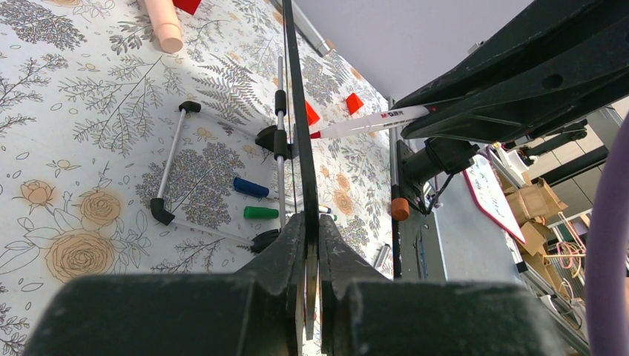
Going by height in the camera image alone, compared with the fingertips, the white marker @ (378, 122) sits higher.
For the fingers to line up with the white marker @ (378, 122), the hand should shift 1.5 inches to the right.
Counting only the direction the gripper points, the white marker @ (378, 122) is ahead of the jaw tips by 2.3 inches.
